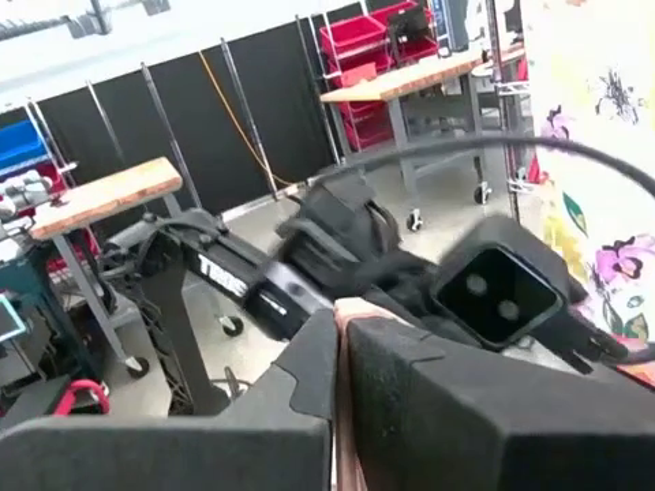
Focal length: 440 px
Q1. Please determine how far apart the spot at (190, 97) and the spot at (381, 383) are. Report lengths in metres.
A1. Approx. 4.58 m.

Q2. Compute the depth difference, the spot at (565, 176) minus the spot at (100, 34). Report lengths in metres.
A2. Approx. -2.88 m.

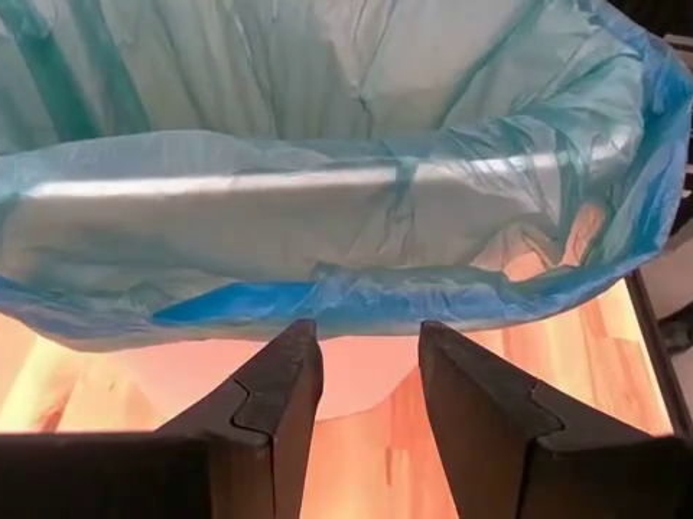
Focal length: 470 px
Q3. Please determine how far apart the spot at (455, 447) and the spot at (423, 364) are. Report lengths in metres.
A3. Approx. 0.02 m.

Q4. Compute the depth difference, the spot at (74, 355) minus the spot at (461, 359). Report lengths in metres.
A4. Approx. 0.29 m.

